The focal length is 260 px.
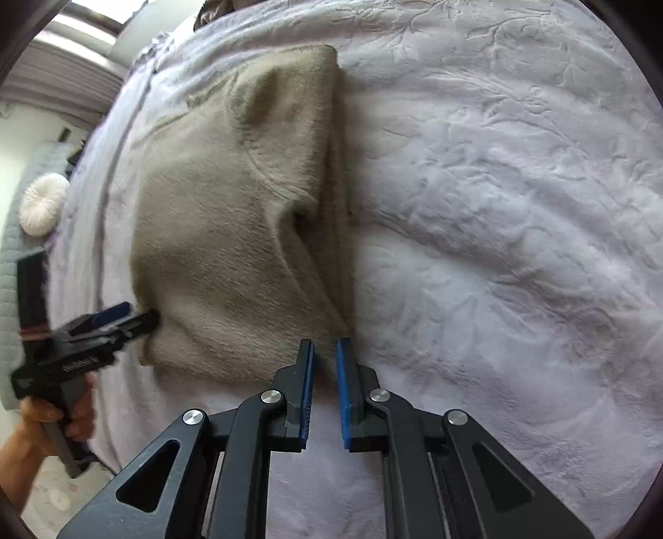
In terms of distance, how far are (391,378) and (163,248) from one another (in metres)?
0.173

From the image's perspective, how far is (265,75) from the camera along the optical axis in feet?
0.453

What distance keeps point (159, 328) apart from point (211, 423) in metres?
0.148

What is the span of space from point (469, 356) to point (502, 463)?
2.17 inches

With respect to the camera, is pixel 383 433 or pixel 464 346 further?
pixel 464 346

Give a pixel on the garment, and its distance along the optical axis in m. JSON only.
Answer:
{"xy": [240, 216], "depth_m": 0.138}

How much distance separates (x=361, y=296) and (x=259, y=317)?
0.056 metres

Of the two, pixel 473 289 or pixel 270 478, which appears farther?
pixel 270 478

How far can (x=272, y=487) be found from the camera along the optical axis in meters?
0.121

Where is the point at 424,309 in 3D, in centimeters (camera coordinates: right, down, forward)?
(4.3, 1.2, 10.7)

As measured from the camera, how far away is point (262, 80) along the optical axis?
139mm

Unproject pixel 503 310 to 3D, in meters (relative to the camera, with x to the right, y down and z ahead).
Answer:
(0.075, 0.012, 0.089)

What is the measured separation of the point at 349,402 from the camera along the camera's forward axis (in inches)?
2.88

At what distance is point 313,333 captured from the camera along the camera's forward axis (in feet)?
0.405

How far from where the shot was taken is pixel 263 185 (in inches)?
5.29

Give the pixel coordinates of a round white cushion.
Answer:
(44,203)

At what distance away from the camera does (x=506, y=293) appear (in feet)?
0.292

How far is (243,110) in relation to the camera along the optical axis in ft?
0.479
